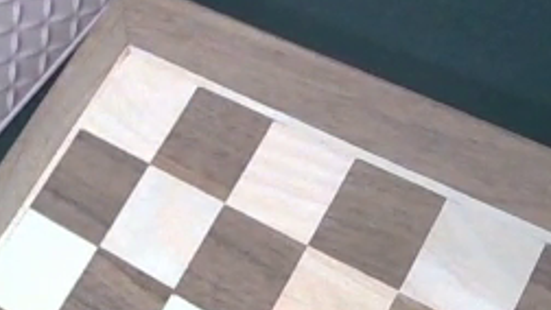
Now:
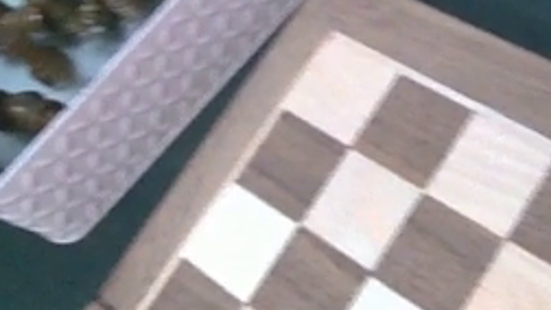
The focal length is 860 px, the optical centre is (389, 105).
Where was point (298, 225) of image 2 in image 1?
[97, 248]
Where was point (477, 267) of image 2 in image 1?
[280, 275]
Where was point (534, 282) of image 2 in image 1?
[337, 286]
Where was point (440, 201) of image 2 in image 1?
[242, 212]
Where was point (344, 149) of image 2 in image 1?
[143, 166]
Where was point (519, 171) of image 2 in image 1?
[319, 176]
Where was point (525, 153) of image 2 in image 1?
[325, 159]
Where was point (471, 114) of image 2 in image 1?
[271, 123]
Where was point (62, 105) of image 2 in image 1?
out of view
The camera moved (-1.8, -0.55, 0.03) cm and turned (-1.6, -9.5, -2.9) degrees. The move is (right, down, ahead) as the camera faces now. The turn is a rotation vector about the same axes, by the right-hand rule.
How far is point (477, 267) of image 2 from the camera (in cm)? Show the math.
Match in image 1: (280, 275)
Lens distortion: small
Without the rotation = (280, 275) rotated by (1.6, 9.5, 2.9) degrees = (416, 247)
Shift in x = 416 - 477 = -61 px
Pixels from centre = 416 - 389 = 27 px
Depth = (focal length × move right - pixels from centre × move ahead) / shift = (860 × (-1.8) - 27 × 0.03) / (-61) = (-1548 - 0.81) / (-61) = -1548.81 / (-61) = 25.4 cm
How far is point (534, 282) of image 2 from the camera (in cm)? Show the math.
Match in image 1: (337, 286)
Lens distortion: small
Without the rotation = (337, 286) rotated by (1.6, 9.5, 2.9) degrees = (471, 262)
Shift in x = 471 - 534 = -63 px
Pixels from centre = 471 - 389 = 82 px
Depth = (focal length × move right - pixels from centre × move ahead) / shift = (860 × (-1.8) - 82 × 0.03) / (-63) = (-1548 - 2.46) / (-63) = -1550.46 / (-63) = 24.6 cm
